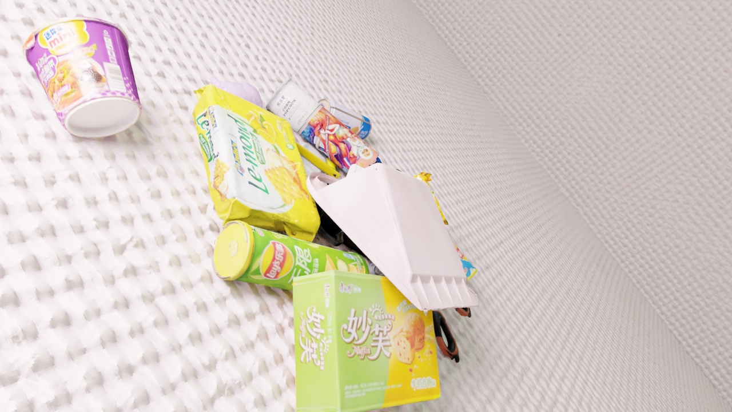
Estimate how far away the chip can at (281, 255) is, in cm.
68.7
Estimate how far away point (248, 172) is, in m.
0.719
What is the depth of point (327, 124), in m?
0.927
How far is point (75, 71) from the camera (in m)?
0.546
